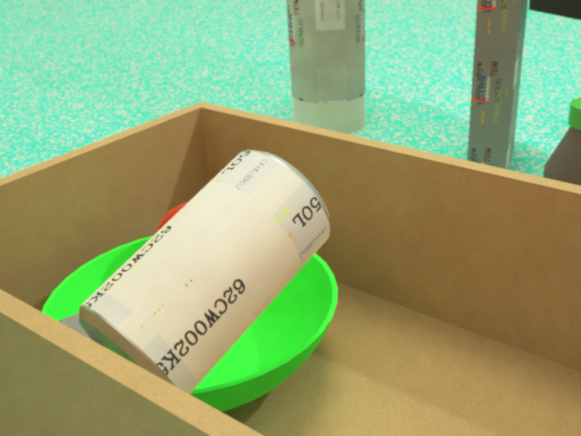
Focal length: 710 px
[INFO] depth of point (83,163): 0.484 metres.
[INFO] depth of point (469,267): 0.453 metres.
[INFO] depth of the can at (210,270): 0.326 metres.
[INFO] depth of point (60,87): 1.062 metres.
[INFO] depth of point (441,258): 0.465 metres.
